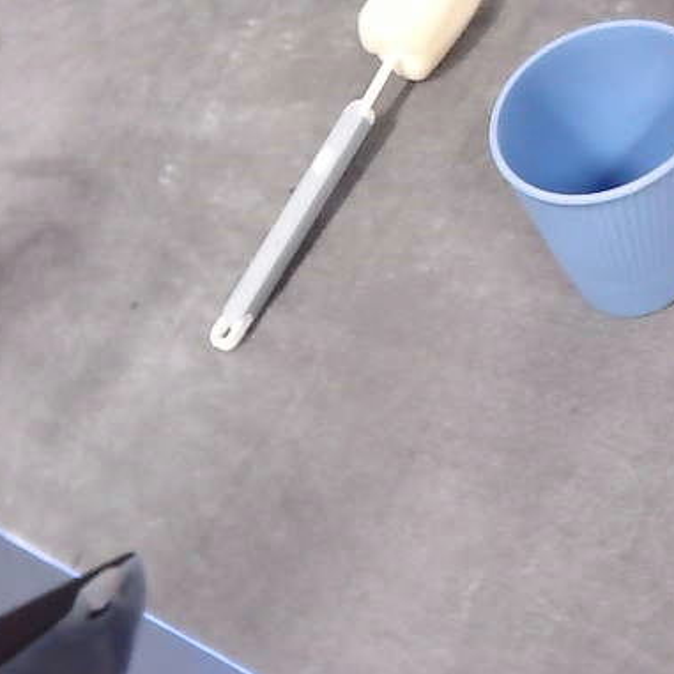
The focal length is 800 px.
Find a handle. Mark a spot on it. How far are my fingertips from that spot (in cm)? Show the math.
Where the fingertips would meet: pixel (425, 574), depth ≈ 13.4 cm
Handle: pixel (253, 291), depth ≈ 45.2 cm
Forward = object depth − fingertip depth = 45.2 − 13.4 = 31.8 cm
Right of the fingertips ≈ -9.7 cm
Down from the fingertips ≈ -9.9 cm
Straight-line distance = √(forward² + right² + down²) = √(31.8² + (-9.7)² + (-9.9)²) = 34.7 cm
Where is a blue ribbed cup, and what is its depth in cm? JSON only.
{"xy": [602, 117], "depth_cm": 34.2}
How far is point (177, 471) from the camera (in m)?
0.436
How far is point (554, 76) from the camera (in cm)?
31.9
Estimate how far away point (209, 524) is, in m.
0.416
